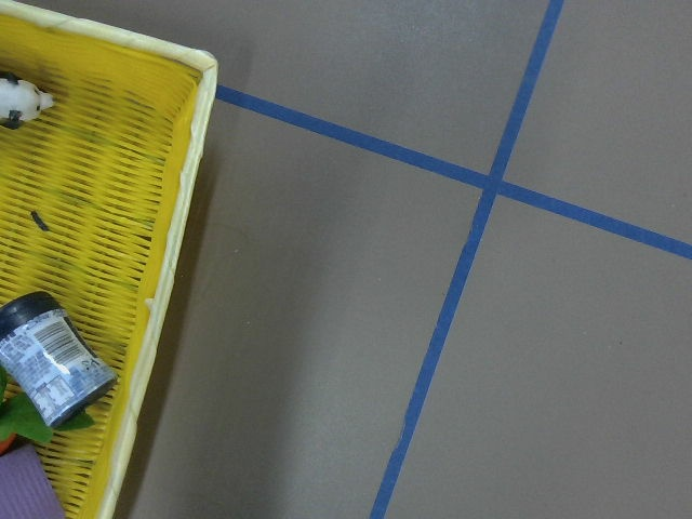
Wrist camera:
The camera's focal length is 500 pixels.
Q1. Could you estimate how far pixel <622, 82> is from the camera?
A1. 360 millimetres.

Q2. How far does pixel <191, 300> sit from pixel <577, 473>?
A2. 308 millimetres.

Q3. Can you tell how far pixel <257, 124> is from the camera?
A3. 357 millimetres.

